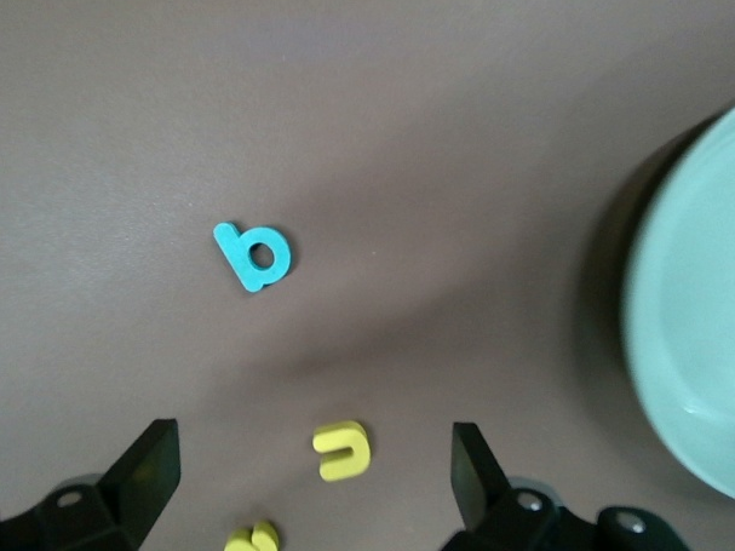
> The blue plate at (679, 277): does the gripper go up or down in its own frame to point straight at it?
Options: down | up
up
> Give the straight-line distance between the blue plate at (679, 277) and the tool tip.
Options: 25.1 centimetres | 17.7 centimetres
17.7 centimetres
